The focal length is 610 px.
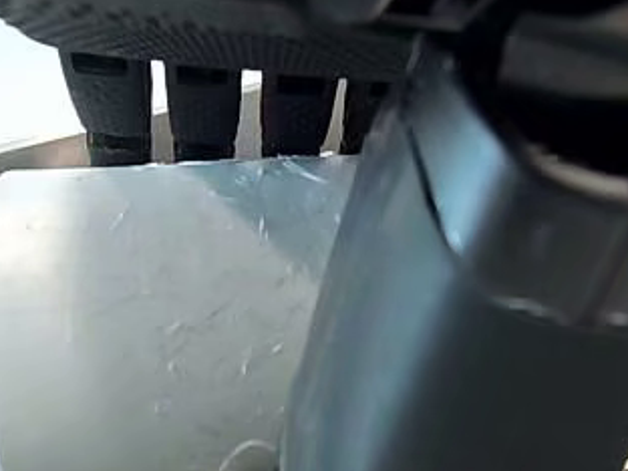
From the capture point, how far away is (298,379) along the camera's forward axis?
71mm

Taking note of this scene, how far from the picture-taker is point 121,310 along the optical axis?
0.10 m

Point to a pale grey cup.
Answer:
(141, 321)

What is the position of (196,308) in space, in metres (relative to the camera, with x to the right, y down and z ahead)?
(-0.019, 0.012, 0.099)

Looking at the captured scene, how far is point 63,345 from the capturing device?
9.5 centimetres

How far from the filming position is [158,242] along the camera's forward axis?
101mm

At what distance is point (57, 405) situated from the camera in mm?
95

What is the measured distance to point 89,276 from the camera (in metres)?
0.10

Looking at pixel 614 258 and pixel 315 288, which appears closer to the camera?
pixel 614 258

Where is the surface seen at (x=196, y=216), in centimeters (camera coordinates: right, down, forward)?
(-2.0, -0.3, 10.3)

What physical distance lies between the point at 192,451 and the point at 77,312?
0.03 m

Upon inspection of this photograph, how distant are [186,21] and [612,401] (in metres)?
0.06

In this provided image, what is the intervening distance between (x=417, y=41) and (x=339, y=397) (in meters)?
0.04

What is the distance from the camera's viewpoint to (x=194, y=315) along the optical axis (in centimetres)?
9.8

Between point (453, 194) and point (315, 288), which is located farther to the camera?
point (315, 288)

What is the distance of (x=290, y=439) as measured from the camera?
7.2 cm
